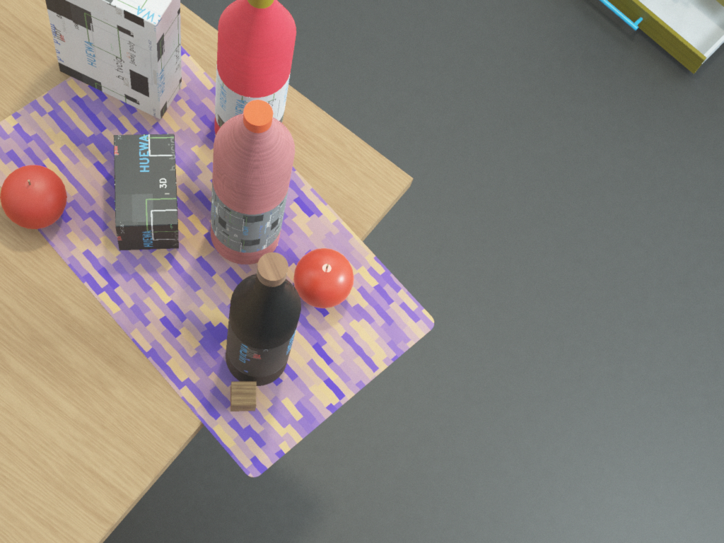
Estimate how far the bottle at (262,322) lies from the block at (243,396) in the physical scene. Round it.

0.2 m

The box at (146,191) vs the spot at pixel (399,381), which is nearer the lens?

The box at (146,191)

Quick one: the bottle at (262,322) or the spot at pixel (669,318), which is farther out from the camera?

The spot at pixel (669,318)

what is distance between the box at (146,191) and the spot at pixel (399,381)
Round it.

1.0 m

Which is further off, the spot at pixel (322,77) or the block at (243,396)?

The spot at pixel (322,77)

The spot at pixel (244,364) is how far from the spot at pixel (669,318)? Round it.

1.4 m

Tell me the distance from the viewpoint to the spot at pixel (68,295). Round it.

1.4 m

